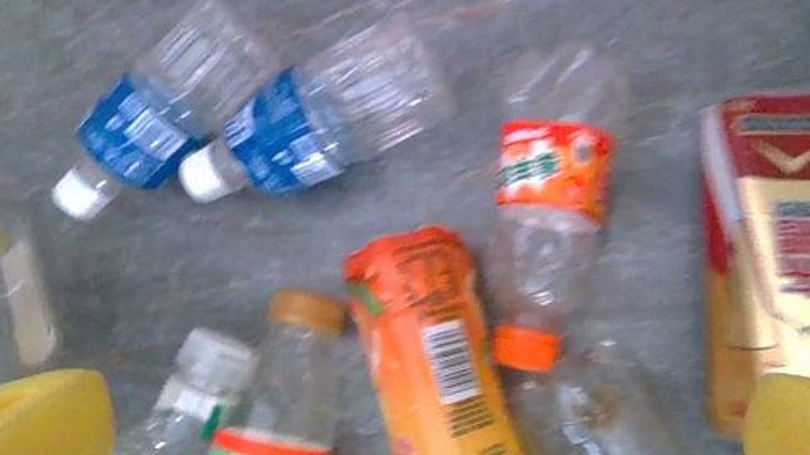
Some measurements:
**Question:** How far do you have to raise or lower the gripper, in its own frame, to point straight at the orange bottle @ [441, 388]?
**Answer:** Down by 136mm.

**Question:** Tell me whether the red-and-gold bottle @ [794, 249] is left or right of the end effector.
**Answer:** Right.

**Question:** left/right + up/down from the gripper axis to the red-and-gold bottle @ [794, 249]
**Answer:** Right by 141mm; down by 64mm.

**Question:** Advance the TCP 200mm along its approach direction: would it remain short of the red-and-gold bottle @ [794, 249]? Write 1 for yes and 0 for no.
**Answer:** 0

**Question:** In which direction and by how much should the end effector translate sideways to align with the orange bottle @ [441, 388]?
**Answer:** Right by 6mm.

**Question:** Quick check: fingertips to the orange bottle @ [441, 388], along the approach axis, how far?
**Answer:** Approximately 136mm.

